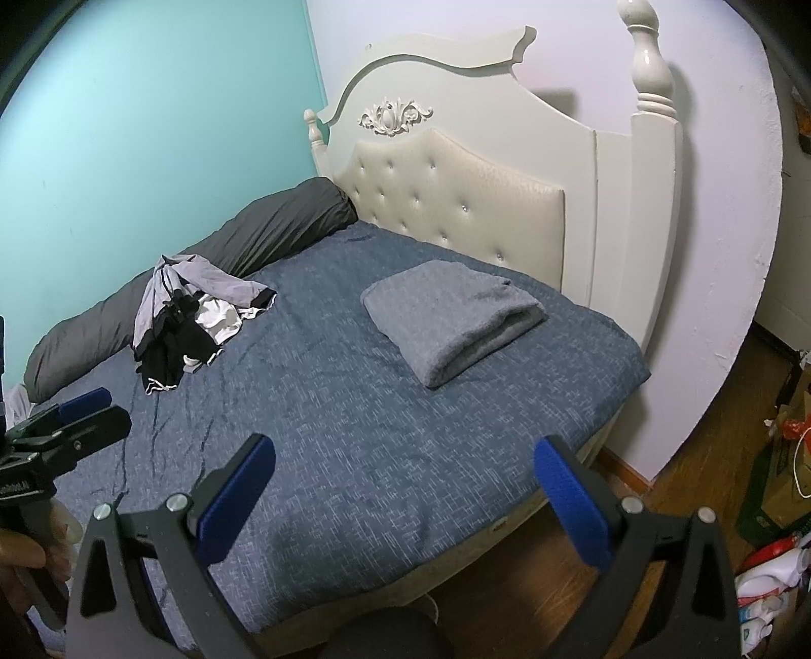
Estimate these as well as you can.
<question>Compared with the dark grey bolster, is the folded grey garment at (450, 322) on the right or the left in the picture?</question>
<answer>Right.</answer>
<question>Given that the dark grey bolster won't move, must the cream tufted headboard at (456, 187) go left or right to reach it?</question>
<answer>Left.</answer>
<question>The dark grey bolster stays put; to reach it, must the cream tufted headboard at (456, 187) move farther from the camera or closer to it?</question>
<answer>Farther.</answer>
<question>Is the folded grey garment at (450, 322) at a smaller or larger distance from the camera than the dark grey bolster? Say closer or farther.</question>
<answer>Closer.</answer>
